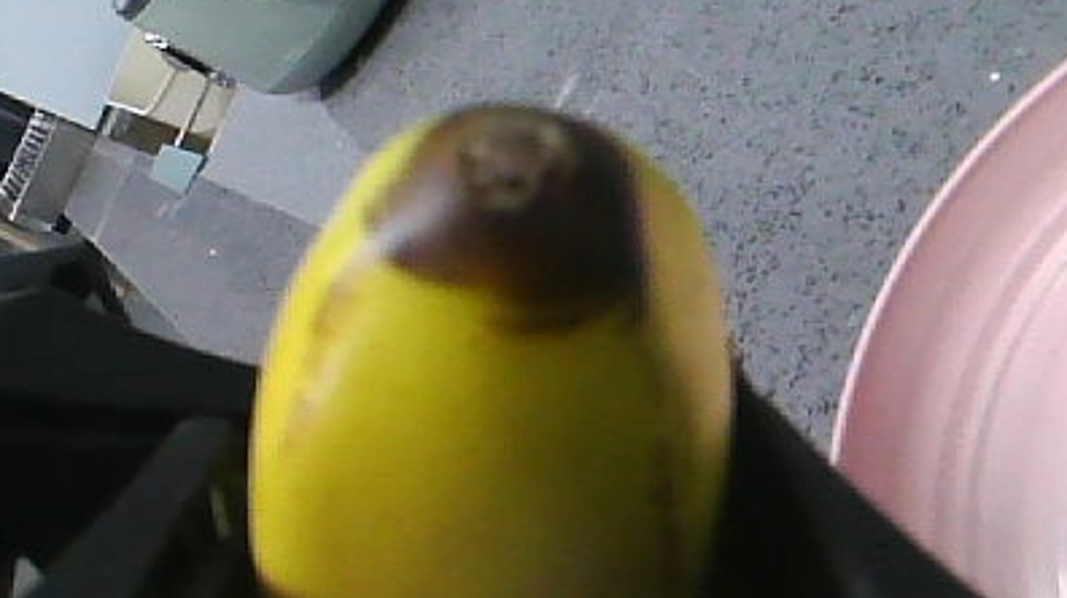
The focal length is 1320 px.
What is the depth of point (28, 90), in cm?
184.9
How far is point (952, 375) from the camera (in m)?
0.298
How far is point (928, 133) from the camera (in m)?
0.361
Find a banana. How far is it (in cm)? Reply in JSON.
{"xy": [494, 421], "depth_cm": 8.3}
